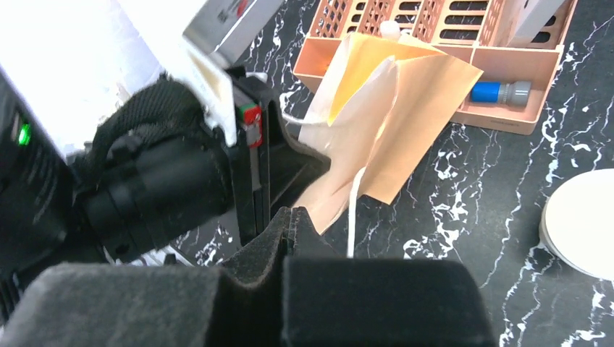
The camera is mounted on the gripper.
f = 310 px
<question>What distance is the spot at pixel column 434, row 157 from the camera at? Use a full sentence.</question>
<answer>The camera is separated from the spot at pixel column 434, row 157 by 17.4 inches.</answer>
<question>What distance is the spot at pixel column 499, row 191 from the camera at? Use a full sentence.</question>
<answer>The range from the camera to the spot at pixel column 499, row 191 is 15.6 inches.</answer>
<question>Compute the norm of the vector from the spot at pixel column 434, row 157 to the spot at pixel column 210, row 27. Use a full sentence.</question>
<answer>A straight line from the spot at pixel column 434, row 157 to the spot at pixel column 210, row 27 would be 15.9 inches long.</answer>
